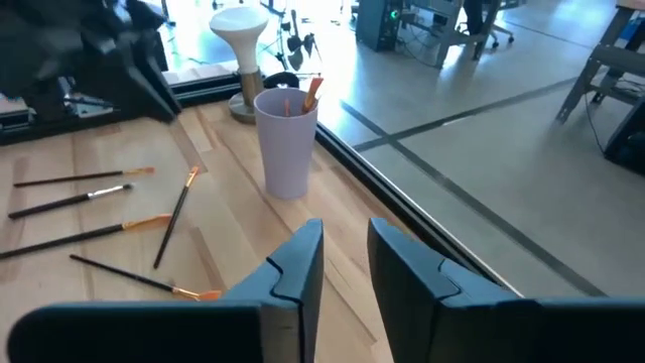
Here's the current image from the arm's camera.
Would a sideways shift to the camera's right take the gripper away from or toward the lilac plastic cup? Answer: Away from.
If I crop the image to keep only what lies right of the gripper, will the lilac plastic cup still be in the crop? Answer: No.
